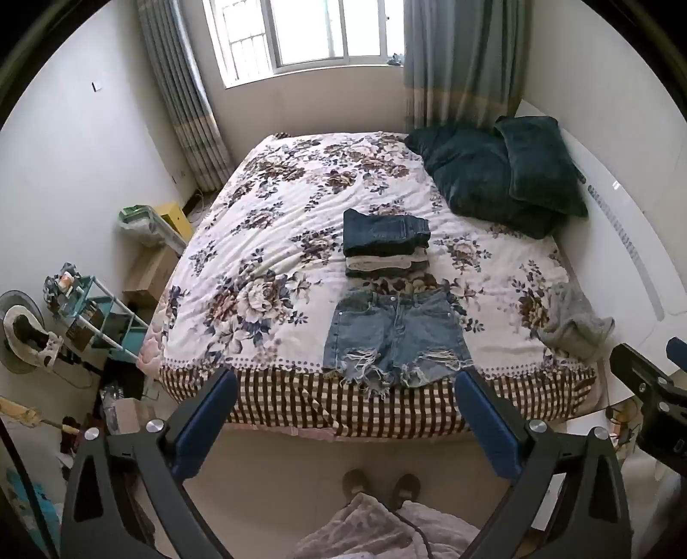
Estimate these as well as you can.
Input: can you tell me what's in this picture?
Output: a bedroom seen from above, with clothes laid out on a flowery bed, a window with curtains, and some dark gripper arms along the bottom edge.
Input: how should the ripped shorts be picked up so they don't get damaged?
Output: gently, by the waistband
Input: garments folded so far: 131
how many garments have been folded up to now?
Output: 131 garments
Input: For this photo, is the spot at (474, 87) or the floral-covered bed at (275, 240) closer to the camera?
Output: the floral-covered bed at (275, 240)
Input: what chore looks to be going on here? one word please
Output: folding
